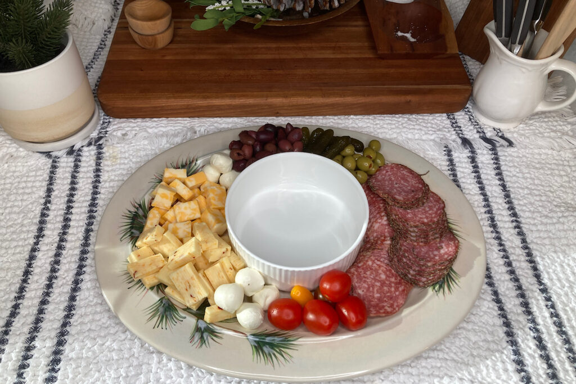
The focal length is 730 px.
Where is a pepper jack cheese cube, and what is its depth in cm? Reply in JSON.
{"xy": [189, 284], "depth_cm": 74.3}
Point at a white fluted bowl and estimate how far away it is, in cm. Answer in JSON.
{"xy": [296, 217], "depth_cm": 84.3}
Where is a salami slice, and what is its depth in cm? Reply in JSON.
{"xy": [378, 283], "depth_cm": 75.8}
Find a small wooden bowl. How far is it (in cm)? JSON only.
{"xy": [153, 38], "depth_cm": 100.3}
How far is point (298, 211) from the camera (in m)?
0.849
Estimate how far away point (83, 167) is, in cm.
91.9
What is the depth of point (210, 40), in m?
1.045
